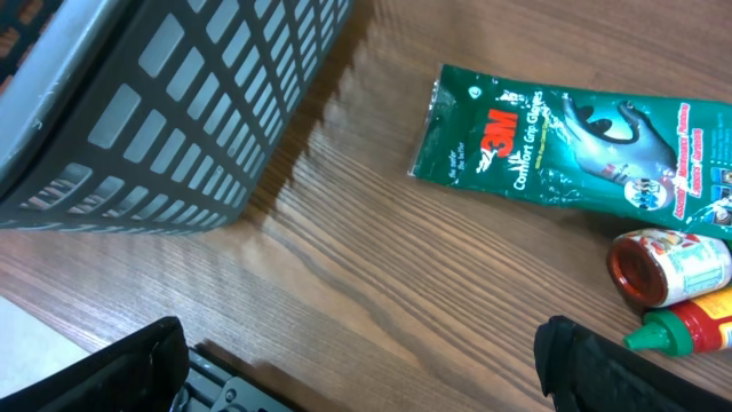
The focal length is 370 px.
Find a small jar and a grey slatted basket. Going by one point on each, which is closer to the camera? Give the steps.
Small jar: at (669, 264), depth ≈ 29.7 cm
Grey slatted basket: at (135, 152), depth ≈ 17.5 cm
Compare the depths: 17.5 < 29.7
Answer: grey slatted basket
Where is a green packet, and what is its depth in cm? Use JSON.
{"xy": [623, 155], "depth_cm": 34.1}
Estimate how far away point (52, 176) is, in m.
0.138
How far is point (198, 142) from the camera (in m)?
0.224
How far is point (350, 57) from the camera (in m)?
0.421
